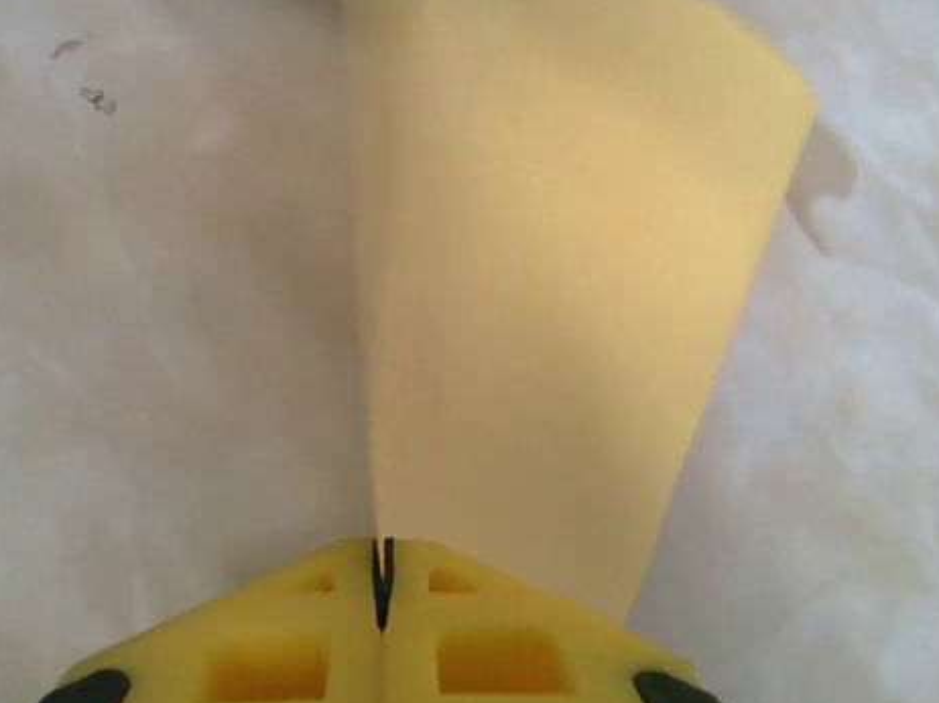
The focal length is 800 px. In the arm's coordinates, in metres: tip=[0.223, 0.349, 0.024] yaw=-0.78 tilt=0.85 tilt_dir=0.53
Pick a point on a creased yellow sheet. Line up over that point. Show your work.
Creased yellow sheet: at (580, 141)
Where the gripper would land: (349, 585)
Error right in the picture ≈ 0.041 m
Error up in the picture ≈ 0.075 m
Picture right, in the arm's axes = (cos(yaw), sin(yaw)) = (cos(-0.78), sin(-0.78)) = (0.711, -0.703)
Picture up, in the arm's axes = (-sin(yaw), cos(yaw)) = (0.703, 0.711)
Move = error right × picture right + error up × picture up = 0.041 × (0.711, -0.703) + 0.075 × (0.703, 0.711) = (0.082, 0.025) m
Target = tip + move = (0.223, 0.349) + (0.082, 0.025) = (0.305, 0.374) m
Length of the move = √(0.082² + 0.025²) = 0.086 m
Lined up before moving (within 0.02 m)? 0.086 ≥ 0.02, so no
